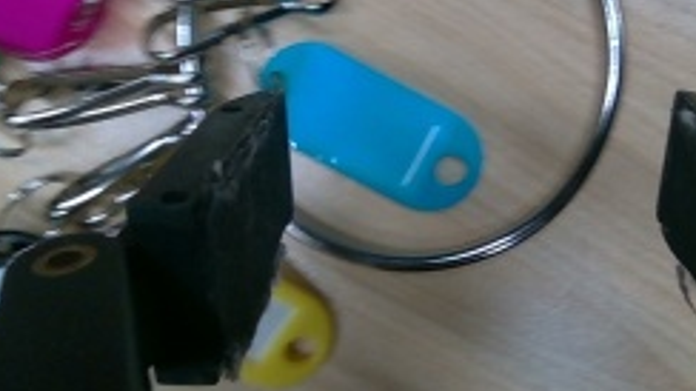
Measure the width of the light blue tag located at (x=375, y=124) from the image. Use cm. 2.1 cm
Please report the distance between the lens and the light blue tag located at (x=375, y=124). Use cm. 12.4 cm
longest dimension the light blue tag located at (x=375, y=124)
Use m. 0.048 m
